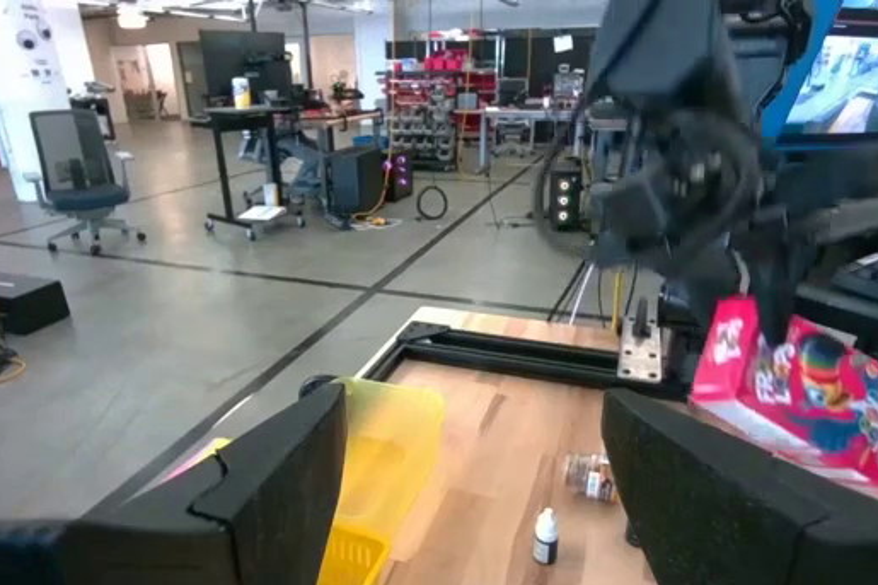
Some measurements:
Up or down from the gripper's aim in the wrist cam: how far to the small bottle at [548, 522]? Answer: Viewed through the wrist-mounted camera, the small bottle at [548, 522] is displaced vertically from the gripper's boresight by 24.9 cm down.
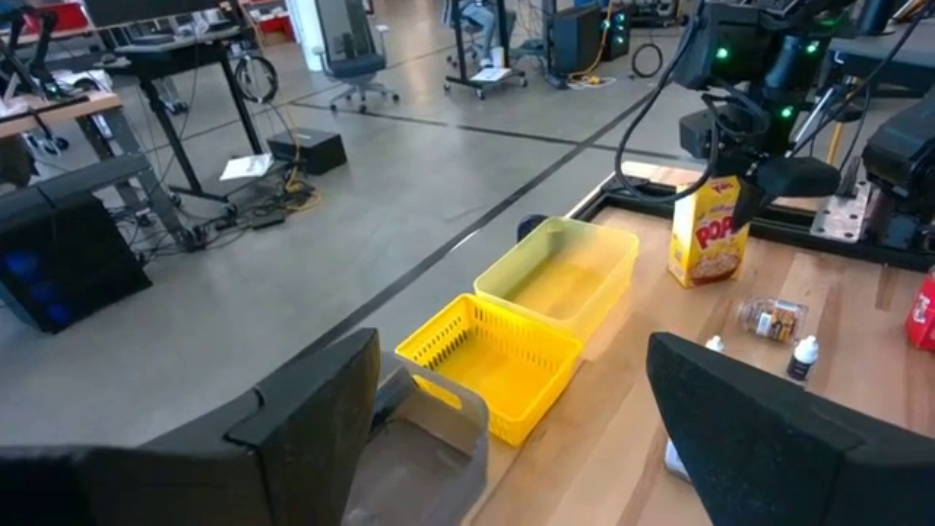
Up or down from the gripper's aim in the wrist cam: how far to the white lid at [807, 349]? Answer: Viewed through the wrist-mounted camera, the white lid at [807, 349] is displaced vertically from the gripper's boresight by 16.4 cm down.
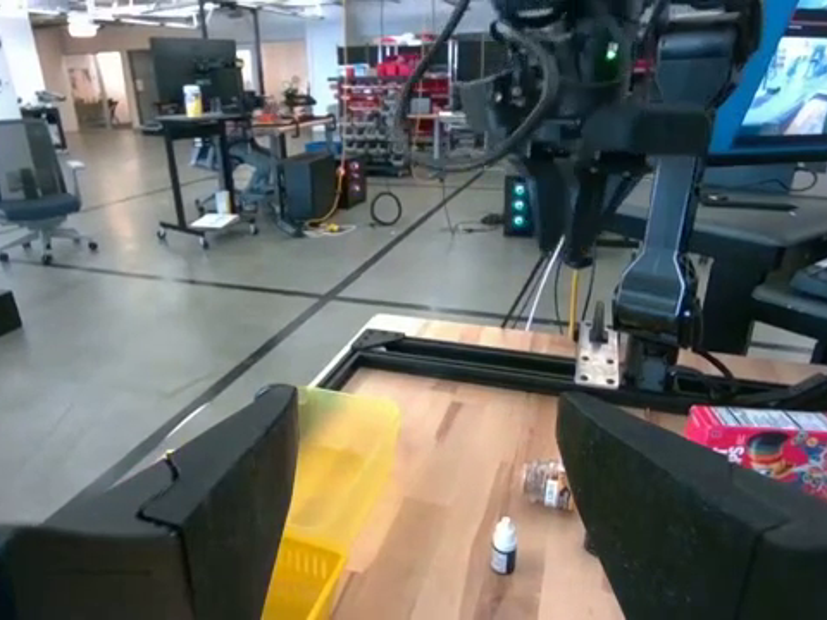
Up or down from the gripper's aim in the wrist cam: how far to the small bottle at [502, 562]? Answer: Viewed through the wrist-mounted camera, the small bottle at [502, 562] is displaced vertically from the gripper's boresight by 27.6 cm down.
